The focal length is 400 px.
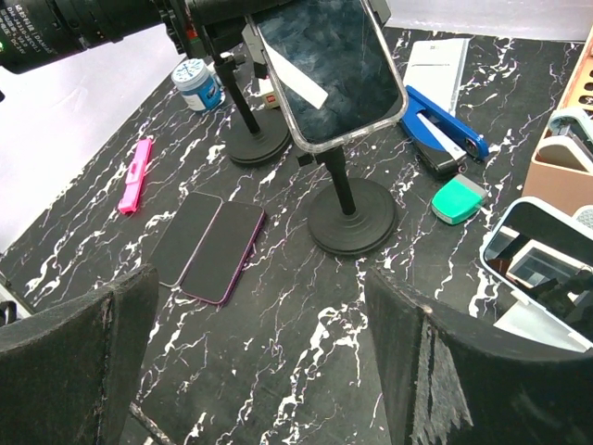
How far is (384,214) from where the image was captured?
0.49 meters

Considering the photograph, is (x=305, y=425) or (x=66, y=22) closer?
(x=66, y=22)

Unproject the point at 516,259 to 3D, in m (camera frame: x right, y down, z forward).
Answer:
(0.187, 0.031, 0.348)

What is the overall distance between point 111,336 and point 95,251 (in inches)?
22.81

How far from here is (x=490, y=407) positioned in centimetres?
6.4

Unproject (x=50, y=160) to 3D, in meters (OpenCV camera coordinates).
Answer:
(-0.476, -0.119, 0.754)

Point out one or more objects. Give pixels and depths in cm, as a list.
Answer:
- phone (332, 69): 24.9 cm
- blue stapler (443, 125): 52.3 cm
- stand (352, 219): 49.4 cm

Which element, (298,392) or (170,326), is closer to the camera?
(298,392)

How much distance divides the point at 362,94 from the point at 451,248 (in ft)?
0.89

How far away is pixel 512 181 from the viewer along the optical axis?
1.576ft

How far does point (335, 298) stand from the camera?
46.4cm

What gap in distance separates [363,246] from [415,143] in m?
0.16

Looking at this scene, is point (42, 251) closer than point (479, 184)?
No

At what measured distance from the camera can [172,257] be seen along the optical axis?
55.8 cm

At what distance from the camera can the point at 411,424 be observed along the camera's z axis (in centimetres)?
9.9

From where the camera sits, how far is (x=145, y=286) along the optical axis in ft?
0.43

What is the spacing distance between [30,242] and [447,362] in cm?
77.6

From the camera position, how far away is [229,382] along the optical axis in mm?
447
